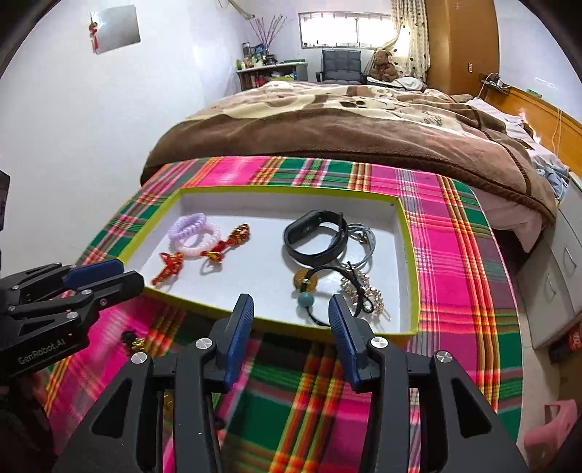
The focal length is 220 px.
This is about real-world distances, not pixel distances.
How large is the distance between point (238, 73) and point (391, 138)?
240.4 cm

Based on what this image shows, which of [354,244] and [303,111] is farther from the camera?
[303,111]

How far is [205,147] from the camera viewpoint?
2.218 ft

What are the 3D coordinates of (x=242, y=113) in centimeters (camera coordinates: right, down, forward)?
(-18.6, -51.5, 76.0)

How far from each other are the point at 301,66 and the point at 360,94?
159.3 cm

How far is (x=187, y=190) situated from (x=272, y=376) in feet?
0.83

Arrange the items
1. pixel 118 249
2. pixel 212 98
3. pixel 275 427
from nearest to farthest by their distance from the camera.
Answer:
1. pixel 275 427
2. pixel 118 249
3. pixel 212 98

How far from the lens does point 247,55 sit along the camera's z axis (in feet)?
6.52

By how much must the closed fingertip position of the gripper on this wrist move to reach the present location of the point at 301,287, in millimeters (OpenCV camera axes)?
(9, -1, 49)

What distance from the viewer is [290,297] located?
0.18m

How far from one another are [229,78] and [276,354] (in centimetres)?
269.3

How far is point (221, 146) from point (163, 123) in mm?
1214

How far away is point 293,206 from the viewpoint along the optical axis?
0.25 m

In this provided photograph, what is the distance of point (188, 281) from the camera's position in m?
0.20

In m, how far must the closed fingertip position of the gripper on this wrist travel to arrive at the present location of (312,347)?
0.05

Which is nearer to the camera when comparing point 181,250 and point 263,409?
point 263,409

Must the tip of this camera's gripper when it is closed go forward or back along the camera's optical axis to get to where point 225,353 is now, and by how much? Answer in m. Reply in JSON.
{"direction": "back", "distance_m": 0.056}

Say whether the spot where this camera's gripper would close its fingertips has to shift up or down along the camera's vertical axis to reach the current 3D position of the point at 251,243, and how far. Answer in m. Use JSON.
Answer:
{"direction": "up", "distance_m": 0.037}

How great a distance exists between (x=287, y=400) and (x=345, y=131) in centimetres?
68.2

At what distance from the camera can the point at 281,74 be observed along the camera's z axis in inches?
81.00

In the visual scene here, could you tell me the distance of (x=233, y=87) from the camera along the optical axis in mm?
2033

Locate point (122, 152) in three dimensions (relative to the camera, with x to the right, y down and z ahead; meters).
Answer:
(-1.127, -0.618, 1.104)

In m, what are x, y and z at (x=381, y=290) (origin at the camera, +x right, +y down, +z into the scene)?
(0.079, 0.040, 0.178)

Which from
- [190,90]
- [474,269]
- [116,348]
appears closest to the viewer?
[116,348]

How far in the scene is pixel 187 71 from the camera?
1371mm

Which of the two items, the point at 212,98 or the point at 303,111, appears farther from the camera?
the point at 212,98

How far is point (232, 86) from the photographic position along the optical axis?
79.11 inches
